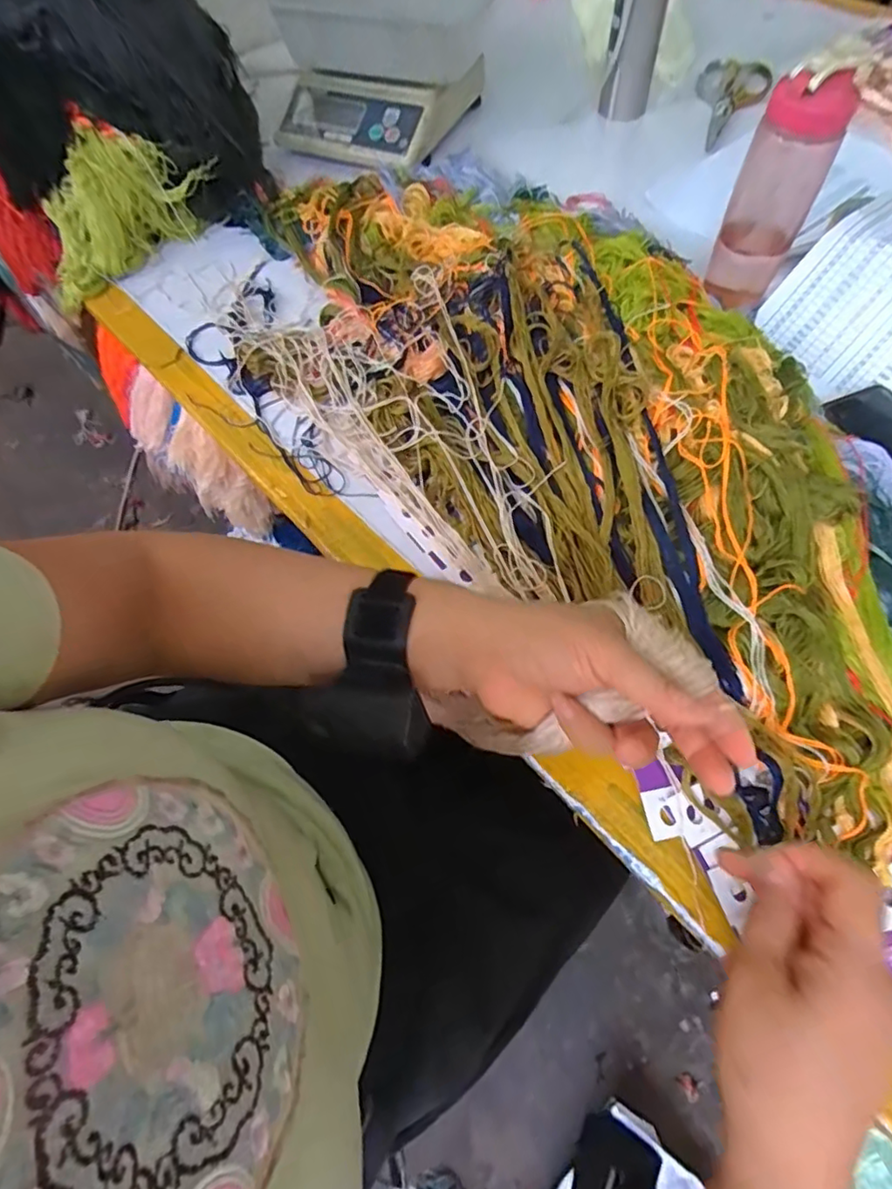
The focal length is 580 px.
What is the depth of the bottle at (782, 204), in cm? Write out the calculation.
Endpoints: (836, 72), (731, 308)
True size ≈ 23.3 cm
Apparent size = √((836 − 731)² + (308 − 72)²) = 258 px
Depth = focal length × true size / apparent size = 580 × 23.3 / 258 = 52.4 cm
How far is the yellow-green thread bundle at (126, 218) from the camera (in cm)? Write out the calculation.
Endpoints: (142, 138), (74, 320)
True size ≈ 21.3 cm
Apparent size = √((142 − 74)² + (320 − 138)²) = 194 px
Depth = focal length × true size / apparent size = 580 × 21.3 / 194 = 63.7 cm
